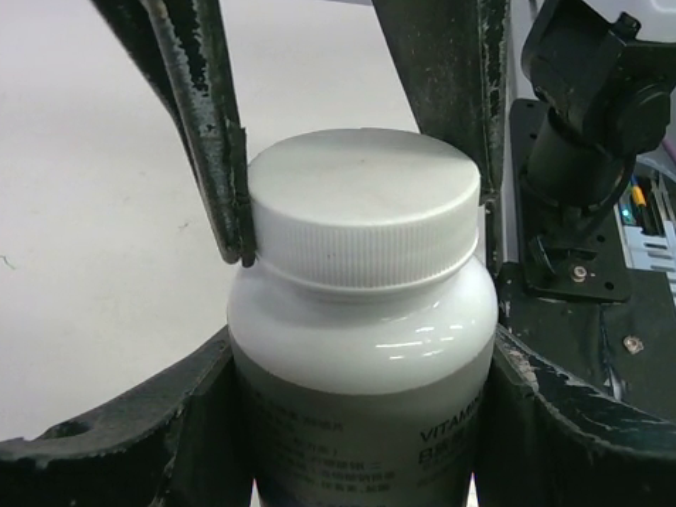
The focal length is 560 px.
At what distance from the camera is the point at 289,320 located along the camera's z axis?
83 millimetres

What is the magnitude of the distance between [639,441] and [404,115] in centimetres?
42.0

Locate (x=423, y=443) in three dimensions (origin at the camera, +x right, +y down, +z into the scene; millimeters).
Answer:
(14, 31, 90)

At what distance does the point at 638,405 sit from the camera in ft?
0.983

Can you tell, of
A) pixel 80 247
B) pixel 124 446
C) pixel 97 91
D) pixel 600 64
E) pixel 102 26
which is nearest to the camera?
pixel 124 446

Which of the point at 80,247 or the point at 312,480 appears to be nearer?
the point at 312,480

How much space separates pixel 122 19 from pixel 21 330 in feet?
0.997

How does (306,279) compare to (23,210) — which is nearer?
(306,279)

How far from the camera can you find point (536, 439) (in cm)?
8.0

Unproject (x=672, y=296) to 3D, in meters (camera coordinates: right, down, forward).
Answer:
(0.218, 0.028, 0.346)

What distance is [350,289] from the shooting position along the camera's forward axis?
0.077 meters

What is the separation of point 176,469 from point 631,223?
39.5 cm

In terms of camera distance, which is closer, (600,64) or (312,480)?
(312,480)

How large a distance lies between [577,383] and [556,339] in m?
0.258

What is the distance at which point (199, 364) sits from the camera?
0.344 ft

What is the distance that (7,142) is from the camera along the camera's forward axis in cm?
42.5

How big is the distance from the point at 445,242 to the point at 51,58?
51.4 centimetres

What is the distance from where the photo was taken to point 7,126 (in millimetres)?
435

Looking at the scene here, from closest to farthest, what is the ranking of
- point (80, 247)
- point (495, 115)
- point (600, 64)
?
1. point (495, 115)
2. point (600, 64)
3. point (80, 247)

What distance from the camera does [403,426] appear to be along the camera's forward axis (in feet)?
0.284

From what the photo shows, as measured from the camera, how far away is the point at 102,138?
0.430m

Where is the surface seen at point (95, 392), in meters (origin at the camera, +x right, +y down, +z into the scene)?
(-0.131, 0.076, 0.308)

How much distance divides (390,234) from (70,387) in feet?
0.954
